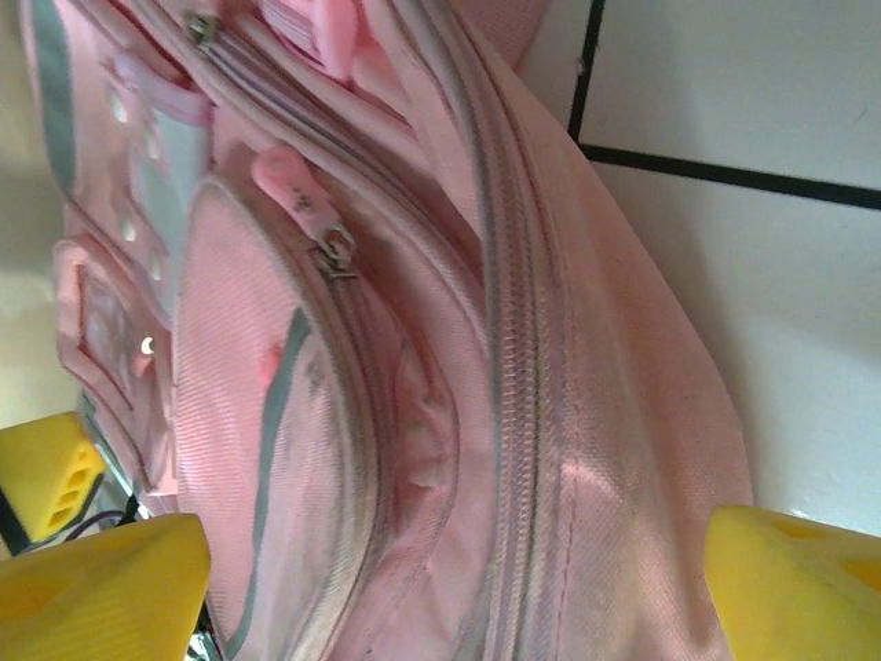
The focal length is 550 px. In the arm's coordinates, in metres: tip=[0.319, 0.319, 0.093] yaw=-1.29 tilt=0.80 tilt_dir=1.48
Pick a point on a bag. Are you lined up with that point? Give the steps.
Bag: pixel (372, 331)
Spot straight below the gripper: (650, 417)
Gap right in the picture ≈ -0.049 m
Gap up in the picture ≈ 0.026 m
Picture right, in the arm's axes = (cos(yaw), sin(yaw)) = (cos(-1.29), sin(-1.29)) = (0.277, -0.961)
Picture up, in the arm's axes = (-sin(yaw), cos(yaw)) = (0.961, 0.277)
Move = gap right * picture right + gap up * picture up = -0.049 * (0.277, -0.961) + 0.026 * (0.961, 0.277) = (0.011, 0.054) m
Target = tip + move = (0.319, 0.319) + (0.011, 0.054) = (0.330, 0.373) m
Length of the move = sqrt(0.011^2 + 0.054^2) = 0.055 m
Lined up (within 0.02 m)? 0.055 >= 0.02, so no
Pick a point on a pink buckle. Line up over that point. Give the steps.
Pink buckle: pixel (320, 28)
Spot straight below the gripper: (650, 417)
Gap right in the picture ≈ -0.052 m
Gap up in the picture ≈ 0.096 m
Picture right, in the arm's axes = (cos(yaw), sin(yaw)) = (cos(-1.29), sin(-1.29)) = (0.277, -0.961)
Picture up, in the arm's axes = (-sin(yaw), cos(yaw)) = (0.961, 0.277)
Move = gap right * picture right + gap up * picture up = -0.052 * (0.277, -0.961) + 0.096 * (0.961, 0.277) = (0.078, 0.077) m
Target = tip + move = (0.319, 0.319) + (0.078, 0.077) = (0.397, 0.396) m
Length of the move = sqrt(0.078^2 + 0.077^2) = 0.110 m
Lined up to begin with (within 0.02 m)? 0.110 >= 0.02, so no
